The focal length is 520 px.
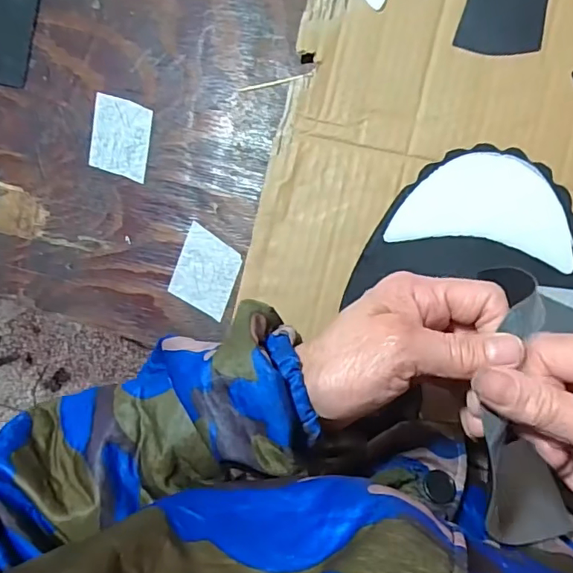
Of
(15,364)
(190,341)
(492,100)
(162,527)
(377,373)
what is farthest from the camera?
(15,364)

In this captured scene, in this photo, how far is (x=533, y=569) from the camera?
297 mm

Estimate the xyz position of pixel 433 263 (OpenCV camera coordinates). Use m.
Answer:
(0.108, -0.017, 0.379)

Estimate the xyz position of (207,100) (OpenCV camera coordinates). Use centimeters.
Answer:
(-6.2, -14.6, 41.5)

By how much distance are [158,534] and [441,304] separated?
0.159 metres

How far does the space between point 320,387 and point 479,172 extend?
0.220m

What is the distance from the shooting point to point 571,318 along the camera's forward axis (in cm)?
36.2

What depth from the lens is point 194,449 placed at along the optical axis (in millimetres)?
246

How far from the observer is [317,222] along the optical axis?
15.37 inches

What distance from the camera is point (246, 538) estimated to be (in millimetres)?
188

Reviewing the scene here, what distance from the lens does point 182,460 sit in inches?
9.72

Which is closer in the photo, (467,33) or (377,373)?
(377,373)

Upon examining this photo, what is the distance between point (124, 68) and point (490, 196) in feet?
0.983

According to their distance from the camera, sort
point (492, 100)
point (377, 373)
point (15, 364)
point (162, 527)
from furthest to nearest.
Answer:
point (15, 364)
point (492, 100)
point (377, 373)
point (162, 527)

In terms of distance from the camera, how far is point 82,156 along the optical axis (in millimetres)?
425

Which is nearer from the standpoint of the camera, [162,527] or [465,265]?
[162,527]

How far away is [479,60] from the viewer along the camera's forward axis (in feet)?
1.230

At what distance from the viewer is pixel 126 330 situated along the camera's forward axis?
419 mm

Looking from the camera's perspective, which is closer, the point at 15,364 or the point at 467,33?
the point at 467,33

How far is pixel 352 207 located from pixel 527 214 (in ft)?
0.403

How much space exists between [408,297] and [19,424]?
0.677 ft

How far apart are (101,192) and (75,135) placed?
51 millimetres

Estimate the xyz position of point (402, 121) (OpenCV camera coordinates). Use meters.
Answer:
(0.085, -0.121, 0.384)
